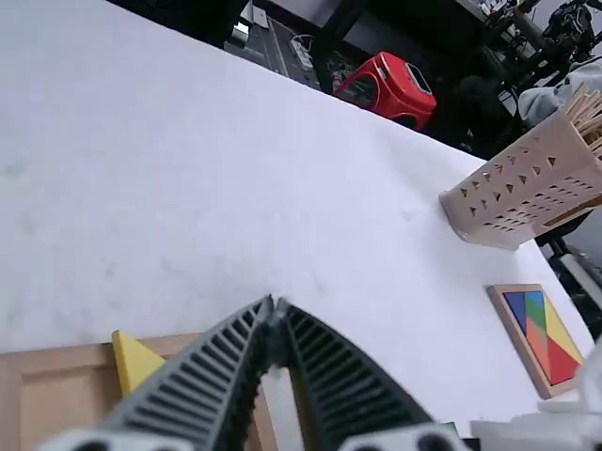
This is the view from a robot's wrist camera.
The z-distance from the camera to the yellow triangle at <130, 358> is 18 cm.
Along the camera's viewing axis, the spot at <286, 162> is 33 cm out.
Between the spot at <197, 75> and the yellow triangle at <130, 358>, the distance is 22 cm.
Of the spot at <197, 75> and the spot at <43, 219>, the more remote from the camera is the spot at <197, 75>.
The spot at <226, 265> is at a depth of 25 cm.
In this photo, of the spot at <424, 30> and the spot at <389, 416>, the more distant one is the spot at <424, 30>.
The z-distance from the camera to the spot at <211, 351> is 10 cm.
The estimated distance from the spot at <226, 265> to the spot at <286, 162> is 11 cm.
